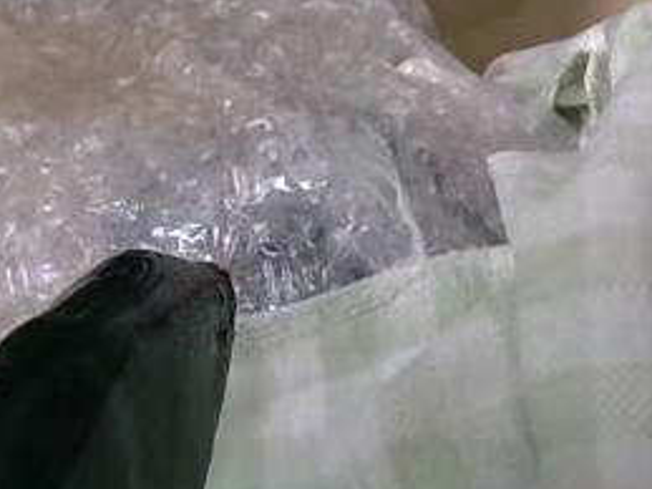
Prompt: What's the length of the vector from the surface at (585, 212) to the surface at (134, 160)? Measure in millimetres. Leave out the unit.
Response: 87

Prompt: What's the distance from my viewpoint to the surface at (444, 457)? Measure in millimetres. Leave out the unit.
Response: 137

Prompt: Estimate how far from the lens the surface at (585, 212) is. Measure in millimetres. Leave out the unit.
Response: 145

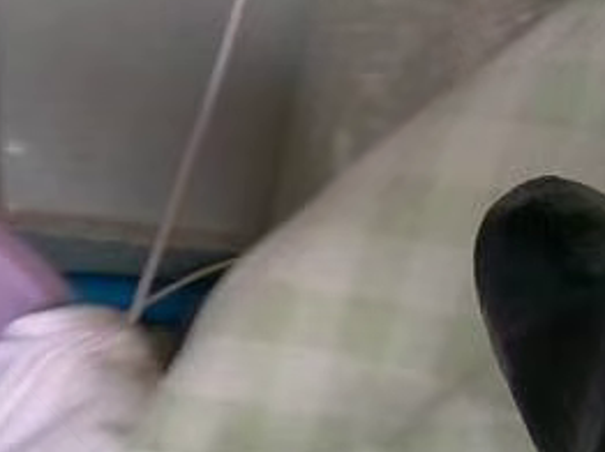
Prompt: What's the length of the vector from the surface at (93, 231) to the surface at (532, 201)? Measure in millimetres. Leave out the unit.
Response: 871

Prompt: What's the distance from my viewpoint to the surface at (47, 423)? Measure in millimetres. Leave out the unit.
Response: 345

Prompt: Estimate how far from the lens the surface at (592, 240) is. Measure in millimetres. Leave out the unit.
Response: 87

